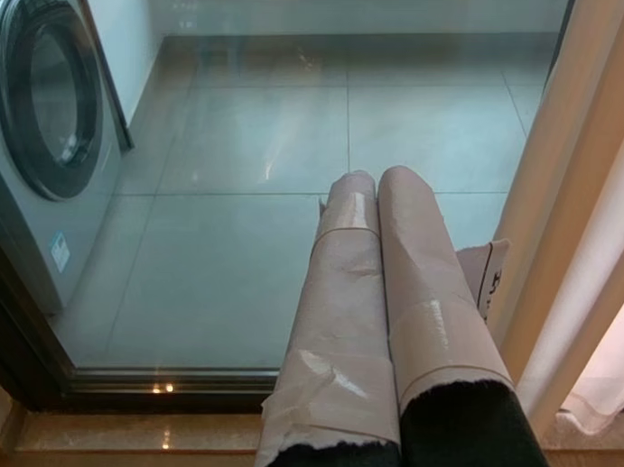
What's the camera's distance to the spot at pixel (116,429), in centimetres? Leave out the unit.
120.1
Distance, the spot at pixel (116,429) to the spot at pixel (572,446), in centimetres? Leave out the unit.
93.6
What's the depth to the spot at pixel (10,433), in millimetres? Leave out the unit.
1173
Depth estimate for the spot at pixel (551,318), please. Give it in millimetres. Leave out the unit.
648
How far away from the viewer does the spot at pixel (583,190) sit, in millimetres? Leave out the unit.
499
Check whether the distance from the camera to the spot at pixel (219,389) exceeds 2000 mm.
No.
